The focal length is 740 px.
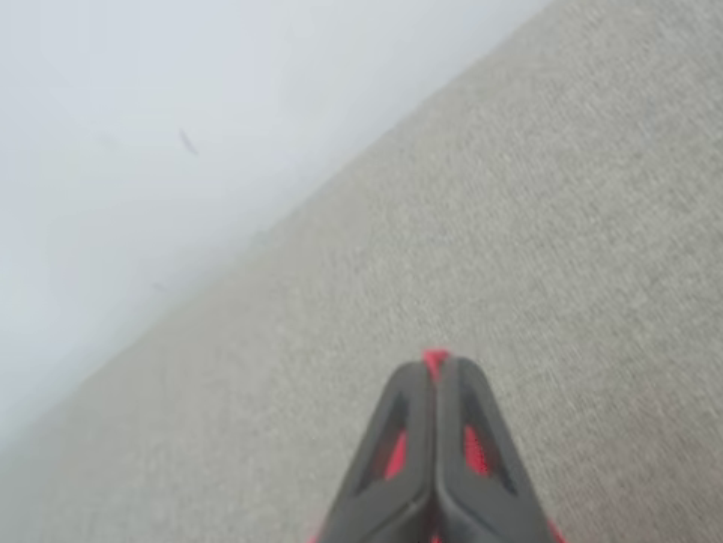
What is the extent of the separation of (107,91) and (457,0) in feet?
0.753

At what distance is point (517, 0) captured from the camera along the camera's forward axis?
1.601ft

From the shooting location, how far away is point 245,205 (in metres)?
0.573

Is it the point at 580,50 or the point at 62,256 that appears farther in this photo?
the point at 62,256

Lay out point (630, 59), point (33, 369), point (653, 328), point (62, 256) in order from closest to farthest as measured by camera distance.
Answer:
1. point (653, 328)
2. point (630, 59)
3. point (62, 256)
4. point (33, 369)

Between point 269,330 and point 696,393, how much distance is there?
20.8cm

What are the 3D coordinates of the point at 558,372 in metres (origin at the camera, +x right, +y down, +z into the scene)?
(0.061, 0.030, 0.218)

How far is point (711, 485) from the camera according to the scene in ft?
0.554

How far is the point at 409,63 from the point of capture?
511mm

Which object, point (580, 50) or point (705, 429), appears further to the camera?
point (580, 50)

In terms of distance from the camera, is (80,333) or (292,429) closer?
(292,429)

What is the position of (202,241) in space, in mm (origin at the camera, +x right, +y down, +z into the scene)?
(-118, -21, 589)

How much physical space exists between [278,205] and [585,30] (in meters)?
0.309

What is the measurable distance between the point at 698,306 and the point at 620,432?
0.043 metres

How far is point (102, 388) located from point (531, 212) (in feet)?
0.913

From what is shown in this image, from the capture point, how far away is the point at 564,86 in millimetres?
299

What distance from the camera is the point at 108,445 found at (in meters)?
0.386

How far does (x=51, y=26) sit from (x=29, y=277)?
19.8cm

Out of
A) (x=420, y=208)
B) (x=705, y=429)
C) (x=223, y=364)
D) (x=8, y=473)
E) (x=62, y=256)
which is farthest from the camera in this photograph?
(x=62, y=256)

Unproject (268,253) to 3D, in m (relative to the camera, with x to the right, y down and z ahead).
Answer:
(-0.046, -0.009, 0.395)

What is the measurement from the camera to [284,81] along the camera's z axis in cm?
51.5

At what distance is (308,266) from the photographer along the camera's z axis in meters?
0.357

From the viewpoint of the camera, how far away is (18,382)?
66.1cm
